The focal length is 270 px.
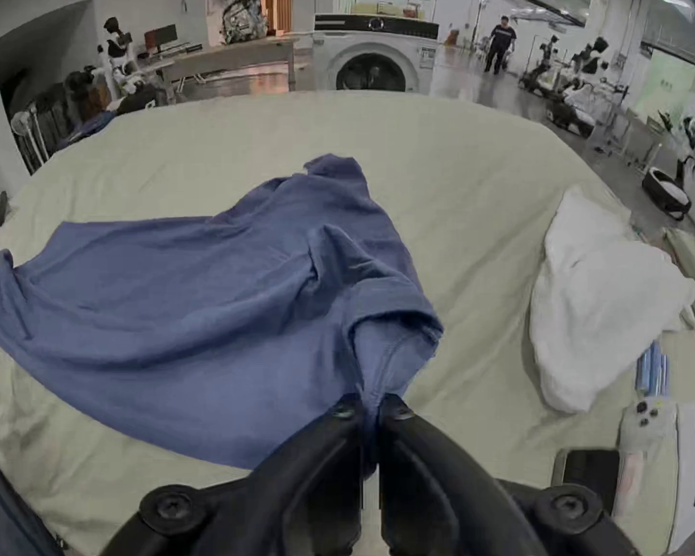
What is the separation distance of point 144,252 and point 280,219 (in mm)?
191

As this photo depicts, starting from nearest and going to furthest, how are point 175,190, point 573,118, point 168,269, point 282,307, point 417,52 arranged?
point 282,307, point 168,269, point 175,190, point 417,52, point 573,118

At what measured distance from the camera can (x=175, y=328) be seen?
222 mm

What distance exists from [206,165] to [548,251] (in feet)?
1.886

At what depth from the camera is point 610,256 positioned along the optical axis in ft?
0.941

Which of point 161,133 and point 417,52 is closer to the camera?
point 161,133

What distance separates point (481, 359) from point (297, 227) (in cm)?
24.3

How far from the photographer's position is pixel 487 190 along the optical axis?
0.394m

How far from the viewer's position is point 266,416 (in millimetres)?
167

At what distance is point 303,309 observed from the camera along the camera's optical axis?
0.250 m

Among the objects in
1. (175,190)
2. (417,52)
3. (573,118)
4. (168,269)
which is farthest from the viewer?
(573,118)

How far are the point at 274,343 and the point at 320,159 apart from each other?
271 millimetres

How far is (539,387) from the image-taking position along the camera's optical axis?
20.9cm

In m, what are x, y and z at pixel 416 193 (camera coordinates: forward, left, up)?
(0.380, -0.100, 0.124)

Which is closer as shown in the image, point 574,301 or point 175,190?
point 574,301

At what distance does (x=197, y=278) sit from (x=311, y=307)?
0.116 m

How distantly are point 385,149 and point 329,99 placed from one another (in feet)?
1.164

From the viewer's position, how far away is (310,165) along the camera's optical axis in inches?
14.44

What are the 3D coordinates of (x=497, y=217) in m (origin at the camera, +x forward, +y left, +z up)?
(0.352, -0.216, 0.088)

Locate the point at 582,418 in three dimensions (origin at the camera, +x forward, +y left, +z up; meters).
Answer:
(0.183, -0.231, -0.143)

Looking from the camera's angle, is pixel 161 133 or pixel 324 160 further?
pixel 161 133

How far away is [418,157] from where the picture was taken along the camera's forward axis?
44.8 centimetres

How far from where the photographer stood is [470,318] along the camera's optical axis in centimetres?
25.7
